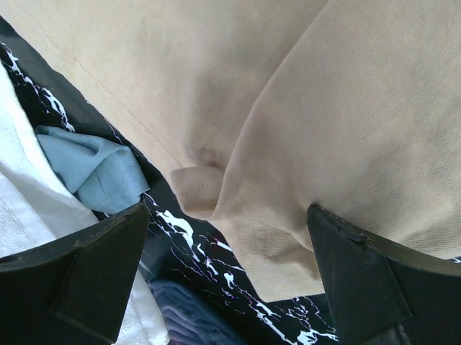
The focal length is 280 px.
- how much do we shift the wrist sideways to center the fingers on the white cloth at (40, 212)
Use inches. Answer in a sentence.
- The sideways correction needed to align the end effector with the white cloth at (40, 212) is 6.6 inches to the left.
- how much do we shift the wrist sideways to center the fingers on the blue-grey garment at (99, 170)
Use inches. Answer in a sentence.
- The sideways correction needed to align the end effector with the blue-grey garment at (99, 170) is 4.5 inches to the left.
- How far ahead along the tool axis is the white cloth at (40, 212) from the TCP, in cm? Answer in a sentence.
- Ignoring sideways offset, the white cloth at (40, 212) is ahead of the fingertips along the gripper's axis by 5.1 centimetres.
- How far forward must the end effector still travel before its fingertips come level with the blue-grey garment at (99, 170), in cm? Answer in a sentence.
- Projected onto the approach axis, the distance from the fingertips to the blue-grey garment at (99, 170) comes to 7.9 centimetres.
